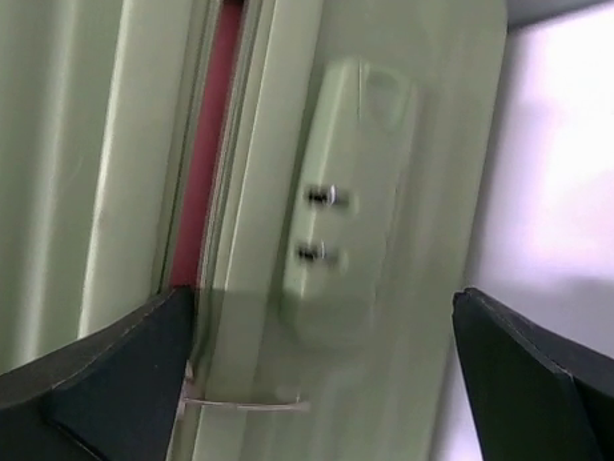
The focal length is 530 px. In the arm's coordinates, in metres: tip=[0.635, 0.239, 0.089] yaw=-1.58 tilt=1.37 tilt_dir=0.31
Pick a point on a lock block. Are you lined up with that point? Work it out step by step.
Lock block: pixel (342, 203)
Spot straight below the gripper: (318, 299)
Error right in the picture: about 0.010 m
Error up in the picture: about 0.027 m
Picture right, in the arm's axes = (cos(yaw), sin(yaw)) = (cos(-1.58), sin(-1.58)) = (-0.009, -1.000)
Picture up, in the arm's axes = (-sin(yaw), cos(yaw)) = (1.000, -0.009)
Move = error right * picture right + error up * picture up = 0.010 * (-0.009, -1.000) + 0.027 * (1.000, -0.009) = (0.027, -0.010) m
New position = tip + move = (0.635, 0.239) + (0.027, -0.010) = (0.662, 0.229) m
Length of the move = sqrt(0.027^2 + (-0.010)^2) = 0.029 m
Lined up (within 0.02 m)? 0.029 >= 0.02, so no
